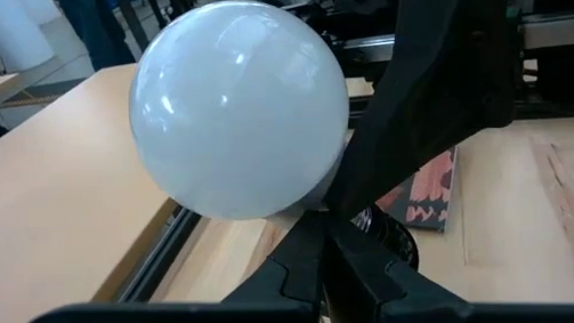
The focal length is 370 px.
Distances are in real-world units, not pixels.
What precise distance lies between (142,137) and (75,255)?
514 millimetres

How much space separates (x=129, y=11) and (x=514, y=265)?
9.633 ft

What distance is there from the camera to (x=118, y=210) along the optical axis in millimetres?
580

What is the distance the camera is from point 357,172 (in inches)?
4.37

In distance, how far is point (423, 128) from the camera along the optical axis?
0.408ft

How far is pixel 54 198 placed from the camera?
667mm

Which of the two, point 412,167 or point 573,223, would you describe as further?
point 573,223

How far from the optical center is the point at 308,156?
0.096 metres

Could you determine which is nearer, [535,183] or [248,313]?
[248,313]

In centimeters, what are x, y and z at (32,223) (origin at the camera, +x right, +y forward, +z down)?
(-43.0, 61.9, 10.4)

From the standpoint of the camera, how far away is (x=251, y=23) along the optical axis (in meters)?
0.097

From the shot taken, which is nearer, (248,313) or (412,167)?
(248,313)

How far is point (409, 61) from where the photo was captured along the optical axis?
0.122 metres

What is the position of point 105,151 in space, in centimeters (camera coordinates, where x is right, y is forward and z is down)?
(-37.8, 76.8, -2.1)

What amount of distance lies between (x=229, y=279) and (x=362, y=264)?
1.239ft

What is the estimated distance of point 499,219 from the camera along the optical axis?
39.0 centimetres

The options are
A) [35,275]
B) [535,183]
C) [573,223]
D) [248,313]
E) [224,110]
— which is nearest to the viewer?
[248,313]

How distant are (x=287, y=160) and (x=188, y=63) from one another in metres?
0.035

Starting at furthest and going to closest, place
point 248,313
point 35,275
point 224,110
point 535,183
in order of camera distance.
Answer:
1. point 35,275
2. point 535,183
3. point 224,110
4. point 248,313

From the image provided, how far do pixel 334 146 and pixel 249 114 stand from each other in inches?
0.96

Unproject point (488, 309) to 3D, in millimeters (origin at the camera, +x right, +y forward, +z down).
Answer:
(19, 34, 14)

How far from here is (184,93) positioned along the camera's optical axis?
0.092 meters
